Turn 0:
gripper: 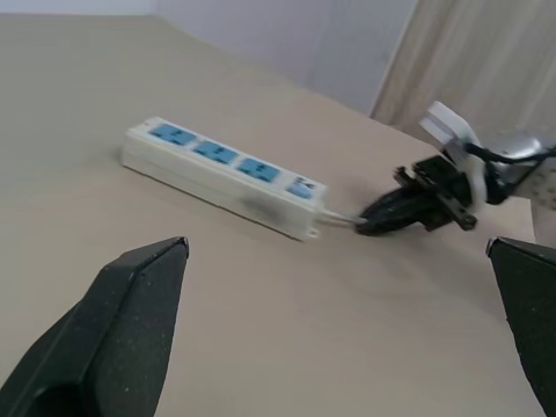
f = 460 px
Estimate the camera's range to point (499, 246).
About 10.0 cm.
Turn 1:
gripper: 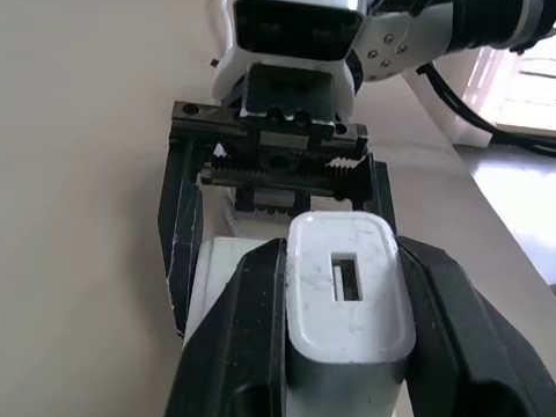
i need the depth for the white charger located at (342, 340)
The white charger located at (342, 340) sits about 7.6 cm away.
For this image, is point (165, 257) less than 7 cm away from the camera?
nope
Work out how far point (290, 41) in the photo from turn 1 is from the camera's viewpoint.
It's 15.5 cm away.
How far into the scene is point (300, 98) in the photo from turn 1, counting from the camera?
It's about 16.6 cm away.
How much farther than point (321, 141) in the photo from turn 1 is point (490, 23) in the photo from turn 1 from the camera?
Just about 8.3 cm.
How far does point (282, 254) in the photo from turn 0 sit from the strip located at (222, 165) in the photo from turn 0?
Best guess: 9.0 cm.
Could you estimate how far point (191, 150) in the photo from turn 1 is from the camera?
That's 17.8 cm.
